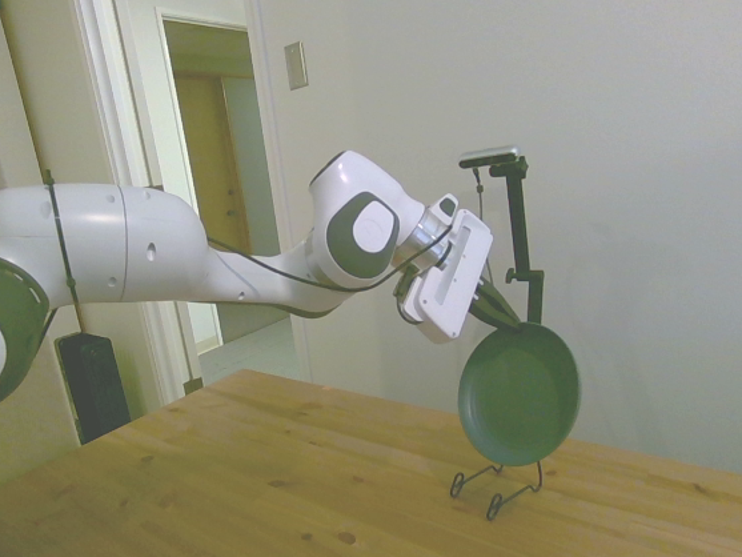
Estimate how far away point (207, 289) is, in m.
0.558
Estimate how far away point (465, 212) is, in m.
0.711
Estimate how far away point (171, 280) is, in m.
0.478
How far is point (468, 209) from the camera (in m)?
0.715
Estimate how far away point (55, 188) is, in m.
0.439
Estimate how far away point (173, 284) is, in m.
0.485
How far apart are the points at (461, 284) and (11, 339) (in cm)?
50.9
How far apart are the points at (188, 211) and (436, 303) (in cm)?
32.0
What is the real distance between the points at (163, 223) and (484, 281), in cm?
44.0
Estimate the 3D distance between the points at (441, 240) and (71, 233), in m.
0.420
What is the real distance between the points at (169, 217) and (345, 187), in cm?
22.6
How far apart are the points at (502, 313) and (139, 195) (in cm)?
48.7
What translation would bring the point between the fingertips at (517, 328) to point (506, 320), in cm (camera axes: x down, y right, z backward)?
-1.2, -2.3, 2.2
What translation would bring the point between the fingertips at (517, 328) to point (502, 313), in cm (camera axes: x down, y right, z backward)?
-2.1, -2.8, 2.2
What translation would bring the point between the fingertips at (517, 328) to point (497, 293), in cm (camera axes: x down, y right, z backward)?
-4.8, -3.3, 1.5
